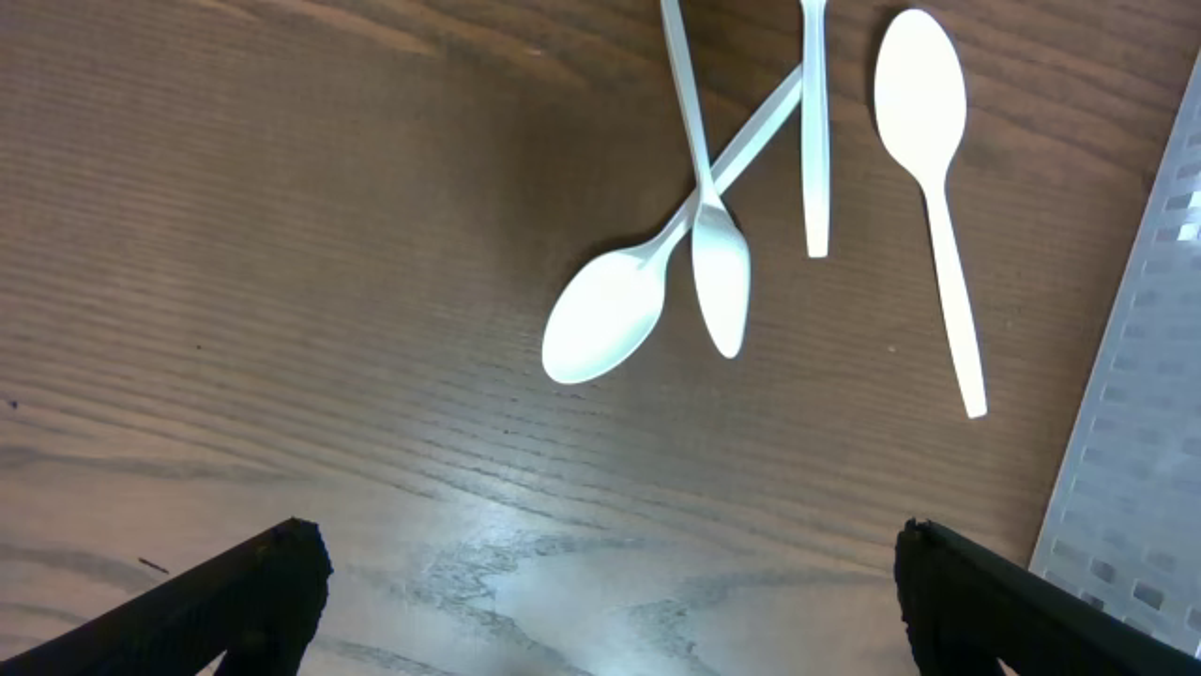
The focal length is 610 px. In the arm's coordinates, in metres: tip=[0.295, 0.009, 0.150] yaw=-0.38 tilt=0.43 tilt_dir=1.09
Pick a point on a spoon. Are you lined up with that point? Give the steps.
Spoon: at (920, 74)
Going straight down, the gripper lands at: (584, 407)
Offset right in the picture ≈ 0.133 m
Offset up in the picture ≈ 0.137 m
Picture right, in the arm's axes = (cos(yaw), sin(yaw)) = (cos(-0.38), sin(-0.38)) = (0.929, -0.371)
Picture up, in the arm's axes = (-sin(yaw), cos(yaw)) = (0.371, 0.929)
Move = offset right × picture right + offset up × picture up = 0.133 × (0.929, -0.371) + 0.137 × (0.371, 0.929) = (0.174, 0.078) m
New position = tip + move = (0.295, 0.009) + (0.174, 0.078) = (0.469, 0.087) m
Distance to move = √(0.174² + 0.078²) = 0.191 m
Lined up (within 0.02 m)? 0.191 ≥ 0.02, so no
